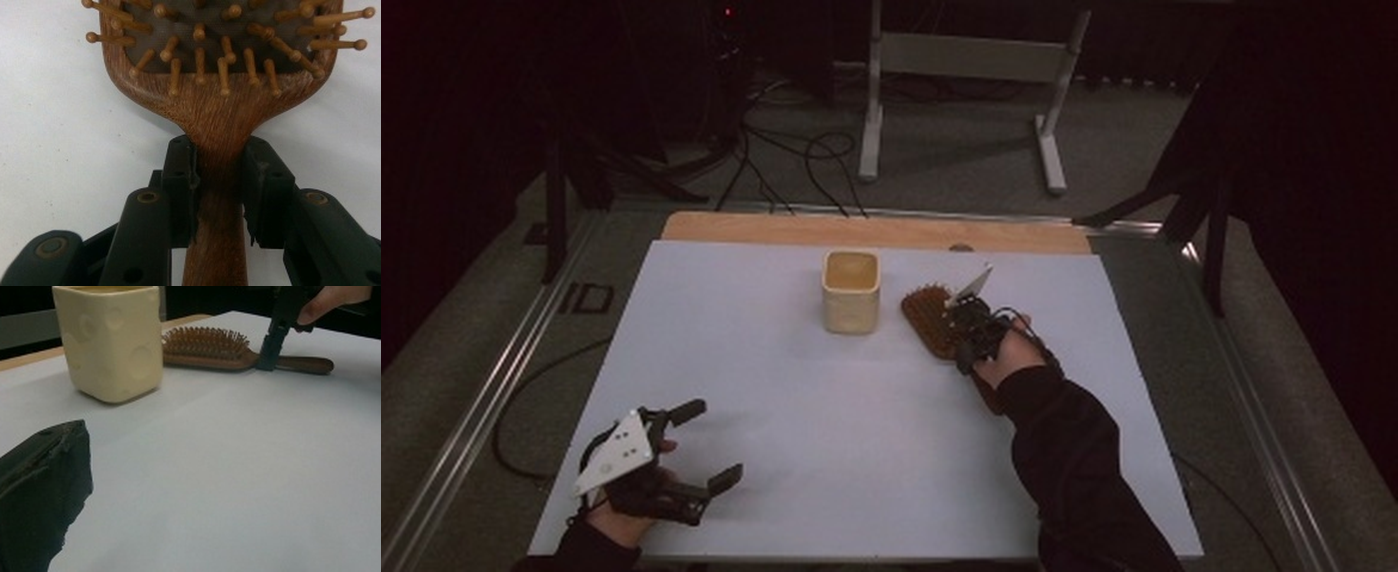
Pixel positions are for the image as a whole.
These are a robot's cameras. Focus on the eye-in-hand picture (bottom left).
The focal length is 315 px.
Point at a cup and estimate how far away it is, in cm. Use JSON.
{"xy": [111, 338], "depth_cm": 28.6}
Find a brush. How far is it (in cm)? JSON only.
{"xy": [205, 345], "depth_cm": 41.0}
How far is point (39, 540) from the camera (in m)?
0.067
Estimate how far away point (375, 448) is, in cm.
27.9
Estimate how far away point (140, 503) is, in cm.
21.1
